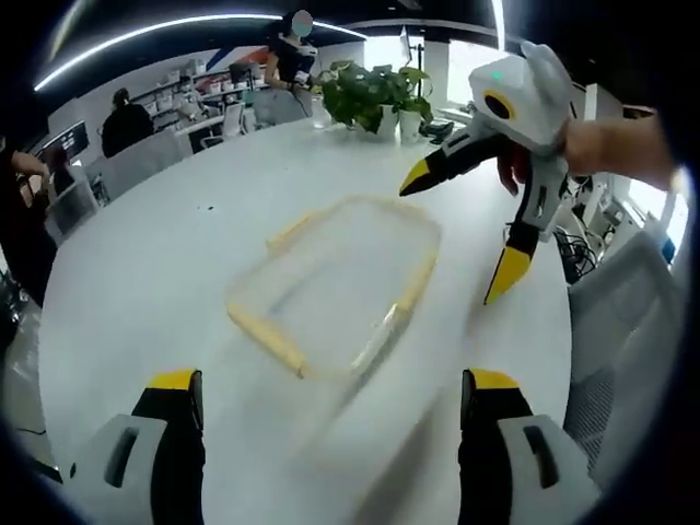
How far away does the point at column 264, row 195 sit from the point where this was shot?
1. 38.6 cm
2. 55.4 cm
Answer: 1.
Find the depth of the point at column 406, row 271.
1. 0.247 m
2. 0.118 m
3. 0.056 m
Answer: 1.
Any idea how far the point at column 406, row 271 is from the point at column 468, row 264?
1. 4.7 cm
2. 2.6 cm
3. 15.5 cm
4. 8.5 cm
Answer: 4.
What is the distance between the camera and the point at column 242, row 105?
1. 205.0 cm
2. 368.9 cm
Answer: 1.
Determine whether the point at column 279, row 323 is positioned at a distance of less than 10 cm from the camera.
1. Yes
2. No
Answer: 2.
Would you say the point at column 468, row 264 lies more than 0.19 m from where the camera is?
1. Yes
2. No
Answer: 1.
